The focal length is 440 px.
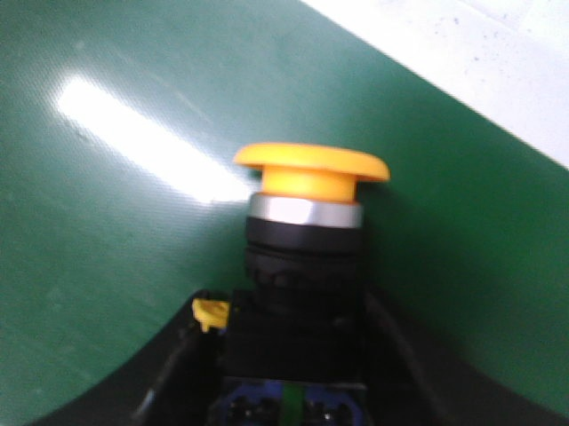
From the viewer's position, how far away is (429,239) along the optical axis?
13.4 centimetres

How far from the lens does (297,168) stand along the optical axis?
0.329ft

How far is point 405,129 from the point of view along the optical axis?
135 millimetres

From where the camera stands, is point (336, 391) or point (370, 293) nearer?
point (336, 391)

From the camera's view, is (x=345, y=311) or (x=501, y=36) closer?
(x=345, y=311)

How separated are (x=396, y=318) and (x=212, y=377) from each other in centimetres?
4.4

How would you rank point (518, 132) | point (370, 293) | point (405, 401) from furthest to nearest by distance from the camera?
point (518, 132)
point (370, 293)
point (405, 401)

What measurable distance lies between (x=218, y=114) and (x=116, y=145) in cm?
3.2

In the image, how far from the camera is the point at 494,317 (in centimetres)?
13.4

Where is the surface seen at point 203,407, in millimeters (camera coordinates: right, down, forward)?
(-12, 31, 66)

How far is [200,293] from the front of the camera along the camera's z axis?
0.128 meters

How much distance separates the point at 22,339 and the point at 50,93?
0.074m

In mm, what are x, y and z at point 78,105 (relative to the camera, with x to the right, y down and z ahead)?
(-62, -30, 134)

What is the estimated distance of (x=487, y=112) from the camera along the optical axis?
0.142 m

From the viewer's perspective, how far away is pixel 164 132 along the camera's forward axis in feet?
0.441

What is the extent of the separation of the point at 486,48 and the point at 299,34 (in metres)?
0.062

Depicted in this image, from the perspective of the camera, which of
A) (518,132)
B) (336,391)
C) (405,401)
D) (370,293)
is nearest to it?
(405,401)

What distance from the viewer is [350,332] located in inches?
3.49

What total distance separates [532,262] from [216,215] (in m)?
0.097

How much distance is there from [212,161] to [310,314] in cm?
6.0

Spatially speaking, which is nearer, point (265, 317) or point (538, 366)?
point (265, 317)

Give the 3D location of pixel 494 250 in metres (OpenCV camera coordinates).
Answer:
(0.065, 0.015, 0.134)

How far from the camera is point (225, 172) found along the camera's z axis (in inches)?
5.28
